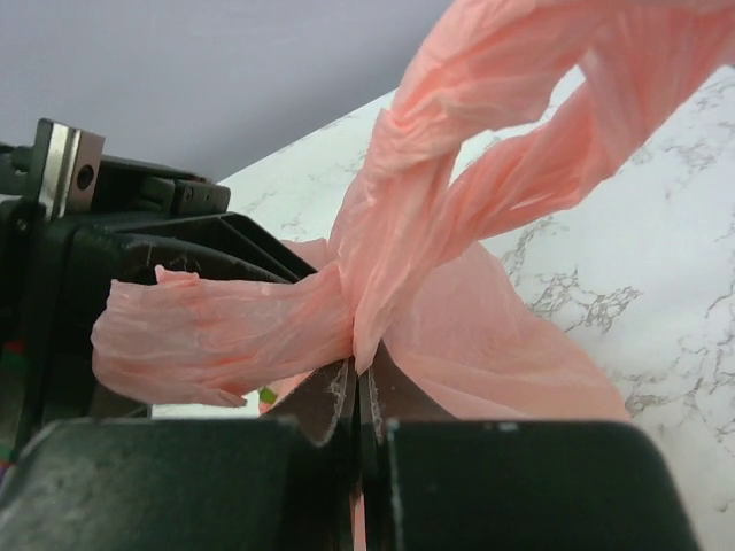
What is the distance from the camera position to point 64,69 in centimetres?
57.0

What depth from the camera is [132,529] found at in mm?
30

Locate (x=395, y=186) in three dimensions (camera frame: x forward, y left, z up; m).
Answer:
(0.101, -0.007, 0.020)

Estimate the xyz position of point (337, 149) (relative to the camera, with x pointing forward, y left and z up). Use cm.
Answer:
(62.0, 3.9, 17.5)

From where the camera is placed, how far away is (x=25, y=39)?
0.54 m

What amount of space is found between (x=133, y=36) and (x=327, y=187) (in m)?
0.31

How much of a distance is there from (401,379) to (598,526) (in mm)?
71

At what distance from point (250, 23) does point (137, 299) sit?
23.82 inches

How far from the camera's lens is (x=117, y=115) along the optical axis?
0.63 meters

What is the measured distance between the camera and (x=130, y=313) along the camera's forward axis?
0.328ft

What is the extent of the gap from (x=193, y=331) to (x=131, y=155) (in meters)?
0.68

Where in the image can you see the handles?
(517, 138)

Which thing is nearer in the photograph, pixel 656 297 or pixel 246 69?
pixel 656 297

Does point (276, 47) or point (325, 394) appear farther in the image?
point (276, 47)

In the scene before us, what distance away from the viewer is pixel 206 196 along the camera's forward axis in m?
0.17

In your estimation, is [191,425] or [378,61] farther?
[378,61]

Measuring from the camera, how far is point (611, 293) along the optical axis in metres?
0.37

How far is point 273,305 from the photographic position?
0.12m
